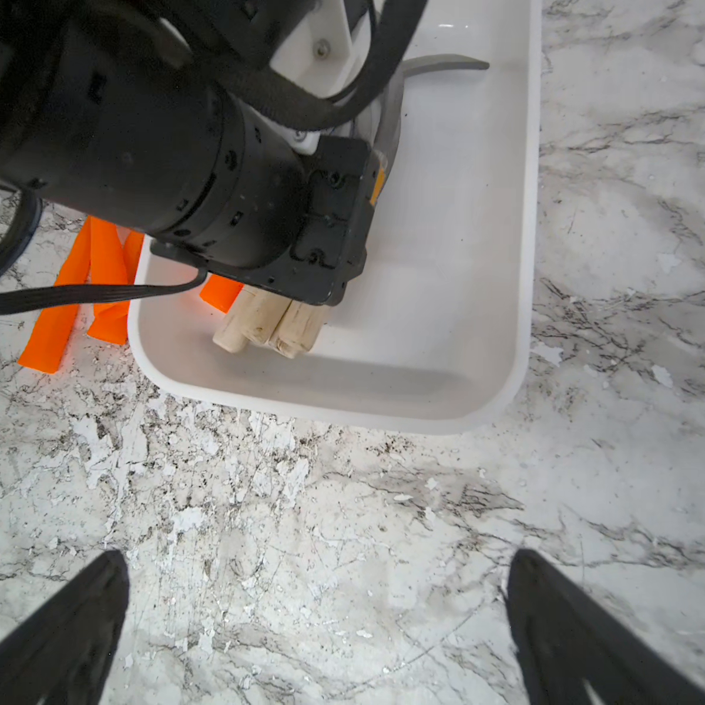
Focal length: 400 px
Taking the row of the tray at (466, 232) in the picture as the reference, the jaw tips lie below it.
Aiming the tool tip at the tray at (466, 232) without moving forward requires 12.2 cm right and 2.6 cm up.
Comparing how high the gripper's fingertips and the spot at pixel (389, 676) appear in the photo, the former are higher.
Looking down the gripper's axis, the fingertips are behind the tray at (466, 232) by 25.4 cm.
